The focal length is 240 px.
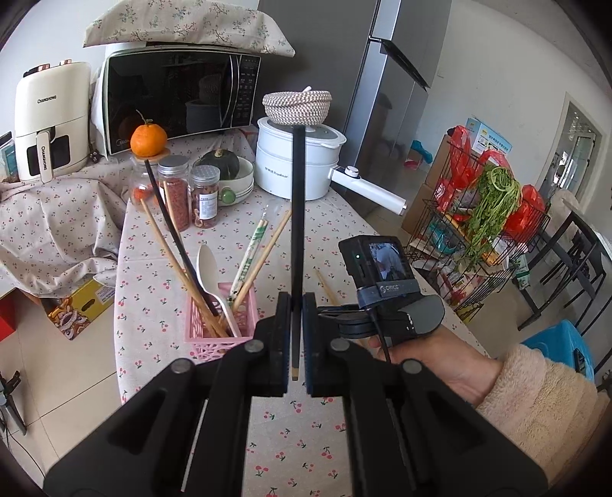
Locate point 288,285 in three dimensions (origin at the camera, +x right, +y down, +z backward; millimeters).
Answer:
(-13, 77, -401)

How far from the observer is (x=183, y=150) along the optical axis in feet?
1.951

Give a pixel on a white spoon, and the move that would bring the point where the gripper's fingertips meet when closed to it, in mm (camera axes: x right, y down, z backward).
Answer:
[209,268], offset (-90, -6, -103)

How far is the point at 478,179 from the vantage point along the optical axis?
39.6 cm

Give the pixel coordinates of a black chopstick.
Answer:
(297, 229)

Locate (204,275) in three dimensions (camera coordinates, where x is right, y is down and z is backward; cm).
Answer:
(-9.5, 3.7, -23.2)

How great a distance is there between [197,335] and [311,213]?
42.4cm

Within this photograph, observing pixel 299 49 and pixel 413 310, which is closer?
pixel 413 310

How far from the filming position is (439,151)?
97.4 cm

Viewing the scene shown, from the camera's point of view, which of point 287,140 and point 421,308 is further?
point 287,140

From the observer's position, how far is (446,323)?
37.3cm

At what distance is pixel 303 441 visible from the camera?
0.205m

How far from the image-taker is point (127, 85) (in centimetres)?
33.0

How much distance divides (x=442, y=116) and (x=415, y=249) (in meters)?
2.450

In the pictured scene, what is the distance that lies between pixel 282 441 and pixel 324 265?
1.064ft

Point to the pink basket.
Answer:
(214, 337)

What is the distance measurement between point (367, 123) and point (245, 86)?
0.383 meters

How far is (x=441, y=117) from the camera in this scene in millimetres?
2083

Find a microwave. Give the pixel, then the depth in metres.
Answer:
(176, 96), 0.449 metres

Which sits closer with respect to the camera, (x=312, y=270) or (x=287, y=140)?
(x=312, y=270)

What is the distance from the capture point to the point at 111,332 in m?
0.495
